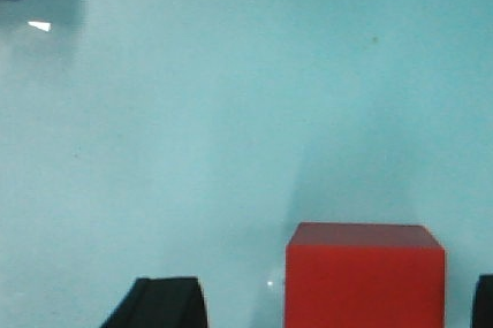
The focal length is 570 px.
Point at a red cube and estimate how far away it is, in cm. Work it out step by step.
Location: (364, 323)
Endpoints: (284, 313), (443, 317)
Apparent size = √((443 − 284)² + (317 − 313)²) = 159 px
True size ≈ 3.6 cm
Depth = focal length × true size / apparent size = 570 × 3.6 / 159 = 12.9 cm
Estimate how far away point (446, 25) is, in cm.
16.4
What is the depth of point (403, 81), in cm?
16.4
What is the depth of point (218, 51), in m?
0.163
